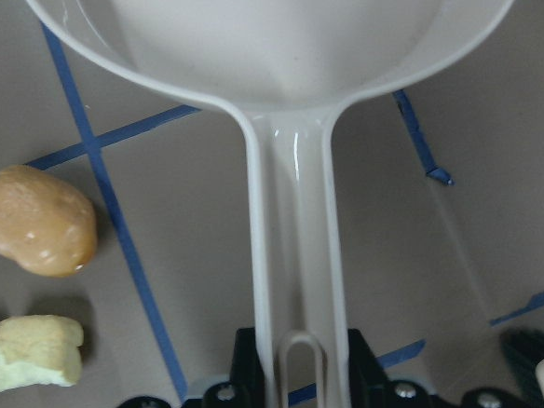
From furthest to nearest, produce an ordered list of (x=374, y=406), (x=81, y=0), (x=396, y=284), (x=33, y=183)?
(x=396, y=284) → (x=33, y=183) → (x=81, y=0) → (x=374, y=406)

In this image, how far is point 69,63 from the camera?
0.345 metres

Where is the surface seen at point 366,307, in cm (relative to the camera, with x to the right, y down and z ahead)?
(7.3, 8.0, 33.4)

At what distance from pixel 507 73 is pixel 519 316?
0.191 meters

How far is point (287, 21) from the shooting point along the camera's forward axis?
21.7 cm

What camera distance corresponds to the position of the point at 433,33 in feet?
0.674

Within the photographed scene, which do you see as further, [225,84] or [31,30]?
[31,30]

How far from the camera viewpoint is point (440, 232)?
33.8 centimetres

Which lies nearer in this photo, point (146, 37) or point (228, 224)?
point (146, 37)

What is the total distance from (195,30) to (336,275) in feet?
0.469

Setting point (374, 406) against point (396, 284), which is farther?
point (396, 284)

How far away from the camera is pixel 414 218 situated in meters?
0.338

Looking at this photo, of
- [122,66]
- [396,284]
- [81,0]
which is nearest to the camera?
[122,66]

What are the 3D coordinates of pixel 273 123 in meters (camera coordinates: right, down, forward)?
(0.001, -0.030, 0.158)

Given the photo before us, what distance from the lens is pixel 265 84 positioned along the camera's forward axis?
8.52 inches

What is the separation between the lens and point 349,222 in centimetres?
33.8

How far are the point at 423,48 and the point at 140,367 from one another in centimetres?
29.1

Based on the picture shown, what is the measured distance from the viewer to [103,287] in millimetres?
333

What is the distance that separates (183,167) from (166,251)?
6.8 centimetres

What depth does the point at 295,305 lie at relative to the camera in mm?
153

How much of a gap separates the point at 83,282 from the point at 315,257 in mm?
247

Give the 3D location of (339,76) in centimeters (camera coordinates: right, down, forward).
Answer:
(3.4, -6.4, 21.7)

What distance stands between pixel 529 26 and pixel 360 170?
0.592ft
